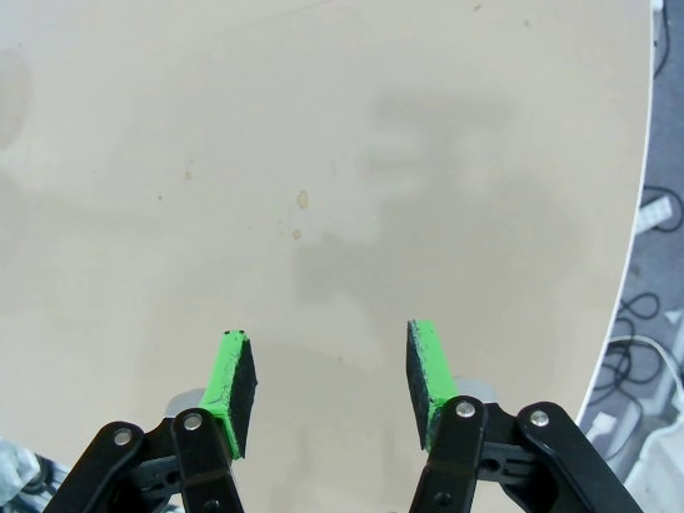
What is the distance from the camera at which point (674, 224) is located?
1.01 meters

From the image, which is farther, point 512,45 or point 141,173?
point 141,173

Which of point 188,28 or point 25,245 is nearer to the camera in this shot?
point 188,28

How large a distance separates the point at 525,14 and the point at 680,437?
144.9cm

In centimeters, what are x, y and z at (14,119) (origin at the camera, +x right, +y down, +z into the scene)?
(-26.1, -10.9, 28.2)

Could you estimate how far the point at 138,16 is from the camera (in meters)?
0.26

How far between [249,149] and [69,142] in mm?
143

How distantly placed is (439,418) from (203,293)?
0.754ft

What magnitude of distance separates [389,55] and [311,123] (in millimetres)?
64

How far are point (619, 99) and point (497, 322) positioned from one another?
0.17 metres

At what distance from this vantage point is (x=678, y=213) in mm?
1002

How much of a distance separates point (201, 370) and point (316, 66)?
227 mm

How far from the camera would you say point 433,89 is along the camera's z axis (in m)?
0.26

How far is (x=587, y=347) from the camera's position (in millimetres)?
297

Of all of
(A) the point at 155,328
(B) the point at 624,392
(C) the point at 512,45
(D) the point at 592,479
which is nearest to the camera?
(D) the point at 592,479

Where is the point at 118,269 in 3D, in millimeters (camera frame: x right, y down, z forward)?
(-163, 10, 303)

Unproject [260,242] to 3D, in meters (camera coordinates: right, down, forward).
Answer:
(-0.053, -0.009, 0.290)

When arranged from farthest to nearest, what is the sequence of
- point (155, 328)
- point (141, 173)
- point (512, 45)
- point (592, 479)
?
point (155, 328), point (141, 173), point (512, 45), point (592, 479)

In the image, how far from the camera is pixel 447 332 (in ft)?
0.97

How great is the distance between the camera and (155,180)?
0.937ft

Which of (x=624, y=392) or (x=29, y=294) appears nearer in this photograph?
(x=29, y=294)

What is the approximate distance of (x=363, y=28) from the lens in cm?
25.4

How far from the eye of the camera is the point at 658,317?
107.4 cm
